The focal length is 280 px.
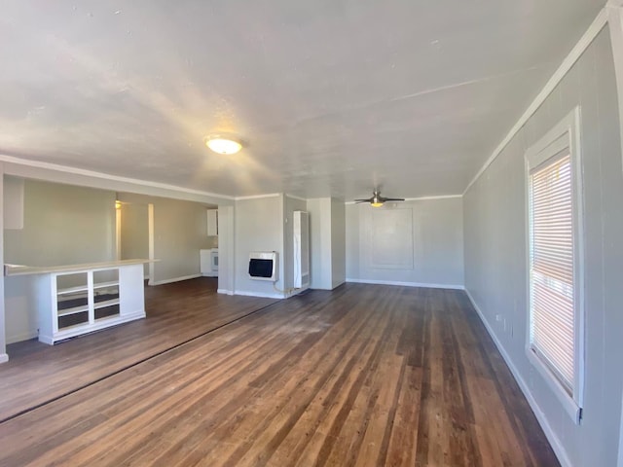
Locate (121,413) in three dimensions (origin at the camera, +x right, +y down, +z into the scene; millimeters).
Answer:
(-1460, 1385, 2146)

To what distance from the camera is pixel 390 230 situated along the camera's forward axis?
7.45 m

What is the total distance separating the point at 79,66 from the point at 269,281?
5.06m

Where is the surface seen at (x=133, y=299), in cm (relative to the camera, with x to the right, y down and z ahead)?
(-289, 107, 455)

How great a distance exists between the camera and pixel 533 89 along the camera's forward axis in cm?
175

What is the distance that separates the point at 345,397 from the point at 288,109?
233cm

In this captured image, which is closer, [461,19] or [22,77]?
[461,19]

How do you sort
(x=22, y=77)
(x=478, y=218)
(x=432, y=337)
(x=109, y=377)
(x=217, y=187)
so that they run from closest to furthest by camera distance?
(x=22, y=77) → (x=109, y=377) → (x=432, y=337) → (x=478, y=218) → (x=217, y=187)

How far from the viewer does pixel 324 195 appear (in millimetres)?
6438

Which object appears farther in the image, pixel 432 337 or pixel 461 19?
pixel 432 337

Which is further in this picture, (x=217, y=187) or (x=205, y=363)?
(x=217, y=187)

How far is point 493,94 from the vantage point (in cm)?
181

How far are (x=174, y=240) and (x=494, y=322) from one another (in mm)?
8268

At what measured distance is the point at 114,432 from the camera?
76.4 inches

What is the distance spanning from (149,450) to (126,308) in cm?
328

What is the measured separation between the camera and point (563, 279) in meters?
1.65

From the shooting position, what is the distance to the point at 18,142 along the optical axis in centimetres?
263

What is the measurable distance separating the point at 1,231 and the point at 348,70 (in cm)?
400

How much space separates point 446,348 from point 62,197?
663cm

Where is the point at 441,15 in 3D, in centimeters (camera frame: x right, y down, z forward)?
(53, -88, 113)

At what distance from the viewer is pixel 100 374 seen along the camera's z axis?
9.09ft

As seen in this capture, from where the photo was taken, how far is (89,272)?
156 inches

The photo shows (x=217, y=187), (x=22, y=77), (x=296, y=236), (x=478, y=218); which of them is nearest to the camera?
(x=22, y=77)
